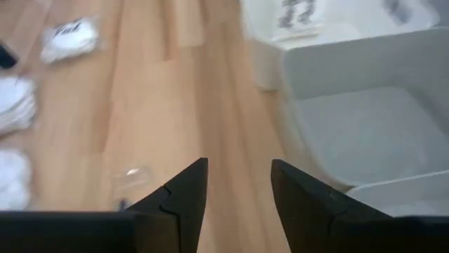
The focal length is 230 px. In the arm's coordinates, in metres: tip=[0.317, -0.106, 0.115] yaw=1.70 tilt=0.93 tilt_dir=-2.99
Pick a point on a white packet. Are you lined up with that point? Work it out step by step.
White packet: pixel (71, 39)
Going straight down, the gripper lands at: (239, 218)
Offset right in the picture ≈ -0.236 m
Offset up in the picture ≈ 0.245 m
Picture right, in the arm's axes = (cos(yaw), sin(yaw)) = (cos(1.70), sin(1.70)) = (-0.129, 0.992)
Picture up, in the arm's axes = (-sin(yaw), cos(yaw)) = (-0.992, -0.129)
Move = offset right × picture right + offset up × picture up = -0.236 × (-0.129, 0.992) + 0.245 × (-0.992, -0.129) = (-0.213, -0.266) m
New position = tip + move = (0.317, -0.106) + (-0.213, -0.266) = (0.104, -0.372) m
Length of the move = √((-0.213)² + (-0.266)²) = 0.341 m
Lined up (within 0.02 m)? 0.341 ≥ 0.02, so no
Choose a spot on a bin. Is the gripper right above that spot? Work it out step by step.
Bin: pixel (363, 104)
Going straight down, the gripper lands at: (239, 218)
Offset right in the picture ≈ 0.157 m
Offset up in the picture ≈ 0.127 m
Picture right, in the arm's axes = (cos(yaw), sin(yaw)) = (cos(1.70), sin(1.70)) = (-0.129, 0.992)
Picture up, in the arm's axes = (-sin(yaw), cos(yaw)) = (-0.992, -0.129)
Move = offset right × picture right + offset up × picture up = 0.157 × (-0.129, 0.992) + 0.127 × (-0.992, -0.129) = (-0.146, 0.139) m
New position = tip + move = (0.317, -0.106) + (-0.146, 0.139) = (0.171, 0.033) m
Length of the move = √((-0.146)² + 0.139²) = 0.202 m
Lined up (within 0.02 m)? 0.202 ≥ 0.02, so no
